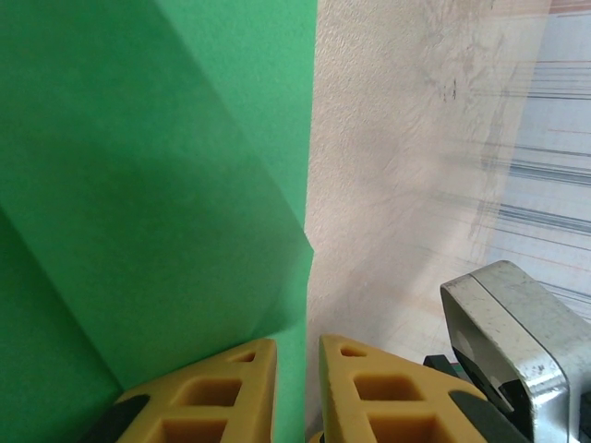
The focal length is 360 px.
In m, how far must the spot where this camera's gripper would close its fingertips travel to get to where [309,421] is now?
0.07

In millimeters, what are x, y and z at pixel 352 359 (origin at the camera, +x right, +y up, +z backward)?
(13, -29, -75)

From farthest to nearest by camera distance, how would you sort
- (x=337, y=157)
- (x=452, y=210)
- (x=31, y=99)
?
1. (x=452, y=210)
2. (x=337, y=157)
3. (x=31, y=99)

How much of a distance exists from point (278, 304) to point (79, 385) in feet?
0.17

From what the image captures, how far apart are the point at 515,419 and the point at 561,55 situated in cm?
54.4

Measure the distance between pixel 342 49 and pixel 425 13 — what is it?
0.208 ft

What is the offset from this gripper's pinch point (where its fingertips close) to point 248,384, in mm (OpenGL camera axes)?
(-9, 3, 26)

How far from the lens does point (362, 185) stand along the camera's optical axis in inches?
5.08

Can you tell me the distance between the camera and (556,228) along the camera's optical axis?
54.5cm

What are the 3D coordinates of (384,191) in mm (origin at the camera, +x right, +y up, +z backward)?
(38, 11, -147)

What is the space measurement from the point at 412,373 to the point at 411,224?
12.8cm

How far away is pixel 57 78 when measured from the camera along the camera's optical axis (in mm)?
45

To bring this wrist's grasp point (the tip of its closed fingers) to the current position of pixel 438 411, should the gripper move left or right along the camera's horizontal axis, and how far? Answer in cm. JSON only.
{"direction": "right", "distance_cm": 2.3}

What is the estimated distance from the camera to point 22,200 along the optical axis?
45 mm

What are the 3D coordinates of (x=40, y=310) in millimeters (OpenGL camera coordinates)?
(-35, -13, -50)

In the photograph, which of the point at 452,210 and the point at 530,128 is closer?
the point at 452,210

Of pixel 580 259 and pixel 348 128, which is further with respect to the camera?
pixel 580 259

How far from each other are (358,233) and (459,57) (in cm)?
12.0

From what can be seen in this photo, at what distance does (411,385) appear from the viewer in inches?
2.65

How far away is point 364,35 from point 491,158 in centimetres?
30.8

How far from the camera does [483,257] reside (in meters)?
0.53

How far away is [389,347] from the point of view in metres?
0.21

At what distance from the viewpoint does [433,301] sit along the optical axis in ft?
0.95

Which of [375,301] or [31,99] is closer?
[31,99]

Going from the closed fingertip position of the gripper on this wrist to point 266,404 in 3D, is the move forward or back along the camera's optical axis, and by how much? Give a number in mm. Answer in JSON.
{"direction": "back", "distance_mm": 22}

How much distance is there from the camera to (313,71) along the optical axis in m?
0.09

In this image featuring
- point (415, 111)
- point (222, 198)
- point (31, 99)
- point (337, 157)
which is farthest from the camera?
point (415, 111)
